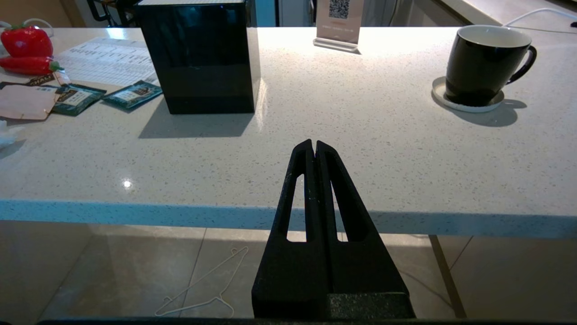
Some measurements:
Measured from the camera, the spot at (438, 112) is 447 millimetres away.
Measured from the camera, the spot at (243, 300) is 1150 millimetres away.
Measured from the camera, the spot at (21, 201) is 342 millimetres away.
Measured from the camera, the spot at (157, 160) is 386 millimetres away.
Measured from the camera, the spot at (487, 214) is 309 millimetres away.
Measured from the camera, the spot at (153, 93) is 508 millimetres away.
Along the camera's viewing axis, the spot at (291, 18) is 2057 millimetres out.
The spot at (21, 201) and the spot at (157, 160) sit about 159 millimetres from each other.
